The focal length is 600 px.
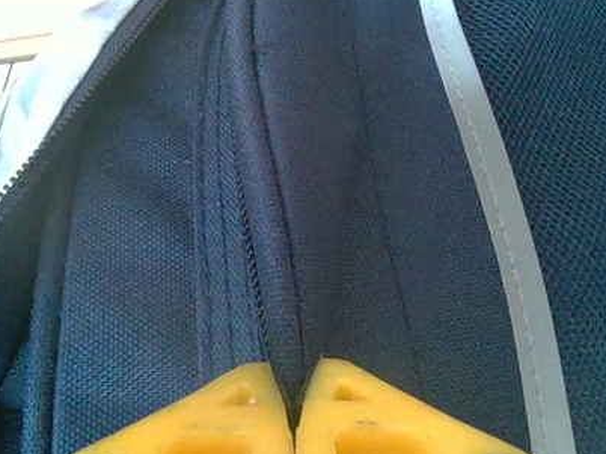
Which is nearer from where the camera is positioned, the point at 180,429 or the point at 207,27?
the point at 180,429

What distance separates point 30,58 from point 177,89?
445 mm

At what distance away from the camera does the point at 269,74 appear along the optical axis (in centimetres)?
11.8

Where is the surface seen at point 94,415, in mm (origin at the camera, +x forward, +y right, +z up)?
(122, -42, -38)

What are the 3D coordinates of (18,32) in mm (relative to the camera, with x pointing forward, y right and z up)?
(518, -258, 176)

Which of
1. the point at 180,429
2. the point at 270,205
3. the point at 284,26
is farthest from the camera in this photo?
the point at 284,26

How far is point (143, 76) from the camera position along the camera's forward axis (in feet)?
0.47

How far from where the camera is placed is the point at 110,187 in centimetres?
13.5

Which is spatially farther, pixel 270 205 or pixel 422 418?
pixel 270 205

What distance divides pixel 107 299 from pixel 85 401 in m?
0.02

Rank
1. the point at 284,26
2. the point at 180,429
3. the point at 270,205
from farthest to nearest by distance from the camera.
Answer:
the point at 284,26, the point at 270,205, the point at 180,429

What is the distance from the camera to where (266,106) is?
4.54 inches

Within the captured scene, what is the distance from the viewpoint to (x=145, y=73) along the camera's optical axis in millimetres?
144

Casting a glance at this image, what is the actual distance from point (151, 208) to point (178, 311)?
0.081 feet

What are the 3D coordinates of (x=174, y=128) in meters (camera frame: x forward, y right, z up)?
(0.138, -0.030, 0.023)

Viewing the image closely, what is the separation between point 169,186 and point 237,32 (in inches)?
1.50

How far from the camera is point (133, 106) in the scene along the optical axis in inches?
5.56

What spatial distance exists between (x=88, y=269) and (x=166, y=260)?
0.02 metres

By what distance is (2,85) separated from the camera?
1.680 feet

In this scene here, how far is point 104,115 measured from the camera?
14.0 cm

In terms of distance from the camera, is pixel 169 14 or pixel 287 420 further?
pixel 169 14

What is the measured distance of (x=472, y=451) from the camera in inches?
2.65
